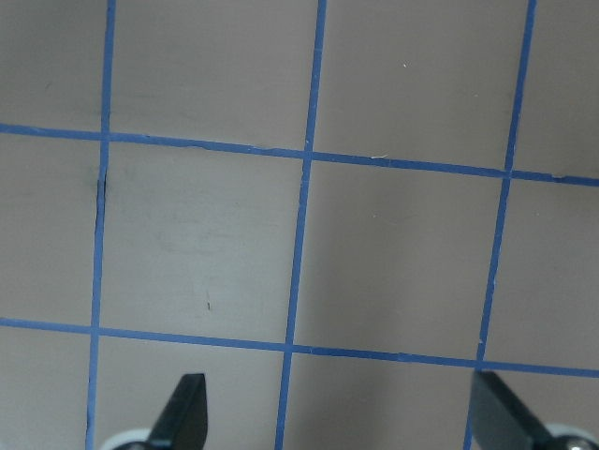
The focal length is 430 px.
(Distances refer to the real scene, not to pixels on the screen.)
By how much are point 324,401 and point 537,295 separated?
11.69 inches

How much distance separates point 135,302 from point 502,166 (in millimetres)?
475

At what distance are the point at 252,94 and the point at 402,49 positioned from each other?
18.3 cm

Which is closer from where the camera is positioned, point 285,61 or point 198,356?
point 285,61

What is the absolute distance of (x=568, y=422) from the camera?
55.3 cm

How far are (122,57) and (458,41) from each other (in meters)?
0.390

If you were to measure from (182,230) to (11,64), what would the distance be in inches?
10.81

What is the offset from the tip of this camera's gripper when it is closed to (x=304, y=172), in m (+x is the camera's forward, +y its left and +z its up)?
(0.357, 0.011, 0.120)

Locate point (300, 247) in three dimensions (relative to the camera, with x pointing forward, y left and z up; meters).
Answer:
(0.527, 0.004, -0.029)

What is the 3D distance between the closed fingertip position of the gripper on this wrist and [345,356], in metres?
0.398

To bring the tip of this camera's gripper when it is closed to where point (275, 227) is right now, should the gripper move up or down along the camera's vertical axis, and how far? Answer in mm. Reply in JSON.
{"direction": "up", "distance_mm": 55}

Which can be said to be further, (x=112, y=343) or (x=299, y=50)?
(x=112, y=343)

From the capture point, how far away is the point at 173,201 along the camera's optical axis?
0.519m

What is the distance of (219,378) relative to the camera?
0.544 meters

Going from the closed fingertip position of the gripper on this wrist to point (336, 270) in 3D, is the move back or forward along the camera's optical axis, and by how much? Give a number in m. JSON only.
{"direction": "forward", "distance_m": 0.370}

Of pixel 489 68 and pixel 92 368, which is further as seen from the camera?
pixel 92 368

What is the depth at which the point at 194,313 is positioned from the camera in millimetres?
535

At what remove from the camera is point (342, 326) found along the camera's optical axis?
1.764 feet

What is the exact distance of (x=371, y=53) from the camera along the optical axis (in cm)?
50.3

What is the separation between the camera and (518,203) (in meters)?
0.523

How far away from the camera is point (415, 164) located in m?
0.517

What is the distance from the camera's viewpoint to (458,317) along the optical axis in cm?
53.7

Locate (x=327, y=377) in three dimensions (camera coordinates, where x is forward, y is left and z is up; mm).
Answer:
(545, -29, -192)

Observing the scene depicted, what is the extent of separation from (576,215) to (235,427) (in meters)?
0.498

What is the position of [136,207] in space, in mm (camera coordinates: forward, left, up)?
(520, 201, 20)
